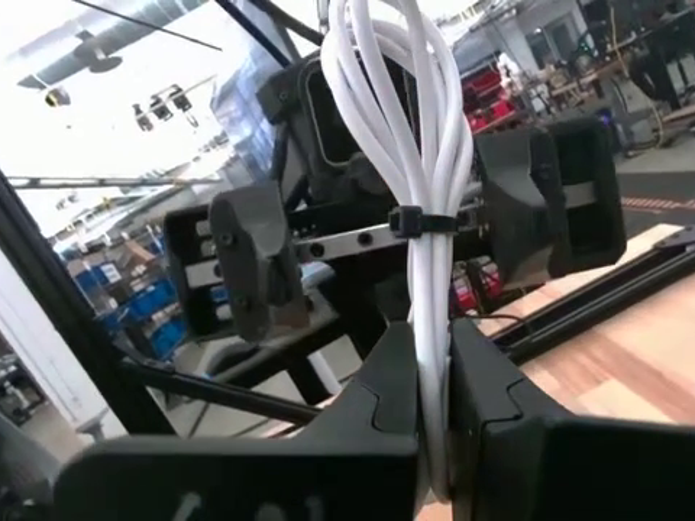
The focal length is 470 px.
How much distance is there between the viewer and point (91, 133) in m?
3.896

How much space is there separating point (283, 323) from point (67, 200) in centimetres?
456.7

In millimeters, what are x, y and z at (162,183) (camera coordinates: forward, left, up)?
(4336, 1684, 709)

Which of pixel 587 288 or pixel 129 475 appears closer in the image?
pixel 129 475

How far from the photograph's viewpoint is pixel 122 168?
13.495 feet

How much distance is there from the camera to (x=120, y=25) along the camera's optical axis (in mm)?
3375

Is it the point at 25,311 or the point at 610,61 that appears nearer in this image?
the point at 25,311

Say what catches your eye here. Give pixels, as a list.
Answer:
- black tie (439, 223)

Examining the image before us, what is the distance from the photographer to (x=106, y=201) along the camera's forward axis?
420.8 centimetres

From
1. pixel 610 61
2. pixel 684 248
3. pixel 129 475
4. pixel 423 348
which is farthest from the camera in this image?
pixel 610 61

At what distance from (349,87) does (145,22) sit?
13.140ft

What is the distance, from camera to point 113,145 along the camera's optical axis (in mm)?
4032

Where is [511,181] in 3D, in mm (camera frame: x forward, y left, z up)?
(163, -58, 28)

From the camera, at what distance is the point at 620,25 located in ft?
15.271

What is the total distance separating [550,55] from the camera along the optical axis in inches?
191.10

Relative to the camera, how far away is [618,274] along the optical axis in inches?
25.23

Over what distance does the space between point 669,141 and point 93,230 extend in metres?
5.601

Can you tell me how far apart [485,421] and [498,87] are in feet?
18.153
